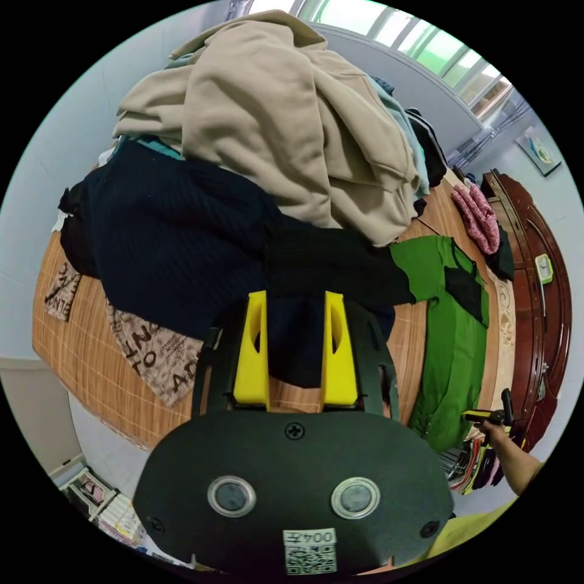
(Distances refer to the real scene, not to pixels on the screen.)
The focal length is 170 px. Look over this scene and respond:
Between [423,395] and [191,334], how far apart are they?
0.50 meters

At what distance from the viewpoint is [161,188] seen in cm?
11.9

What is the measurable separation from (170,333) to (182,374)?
6.3 cm

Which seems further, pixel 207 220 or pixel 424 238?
pixel 424 238

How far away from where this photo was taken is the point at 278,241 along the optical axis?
19.0 cm

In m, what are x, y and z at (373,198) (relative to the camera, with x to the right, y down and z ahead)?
(0.117, -0.148, 0.214)

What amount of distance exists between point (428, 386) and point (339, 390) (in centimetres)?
44.6

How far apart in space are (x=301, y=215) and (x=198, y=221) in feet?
0.44

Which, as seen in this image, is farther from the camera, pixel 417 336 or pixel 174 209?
pixel 417 336

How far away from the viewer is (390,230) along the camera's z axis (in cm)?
24.7

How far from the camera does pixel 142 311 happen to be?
166mm

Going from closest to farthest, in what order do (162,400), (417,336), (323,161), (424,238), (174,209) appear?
1. (174,209)
2. (323,161)
3. (162,400)
4. (417,336)
5. (424,238)

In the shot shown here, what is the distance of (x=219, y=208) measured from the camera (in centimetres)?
13.8

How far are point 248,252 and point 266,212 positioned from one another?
0.161 ft

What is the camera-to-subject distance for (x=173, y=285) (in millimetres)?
161

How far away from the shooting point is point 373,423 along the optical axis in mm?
46

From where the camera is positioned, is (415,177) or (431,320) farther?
(431,320)

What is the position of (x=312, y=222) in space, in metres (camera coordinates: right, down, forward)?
(0.026, -0.106, 0.229)

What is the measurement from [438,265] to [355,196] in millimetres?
380

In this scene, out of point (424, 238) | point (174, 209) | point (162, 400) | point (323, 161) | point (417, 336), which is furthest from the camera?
point (424, 238)

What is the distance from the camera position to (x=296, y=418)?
49 millimetres

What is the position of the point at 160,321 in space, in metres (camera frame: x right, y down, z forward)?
(-0.170, 0.030, 0.178)

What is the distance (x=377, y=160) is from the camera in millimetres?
142
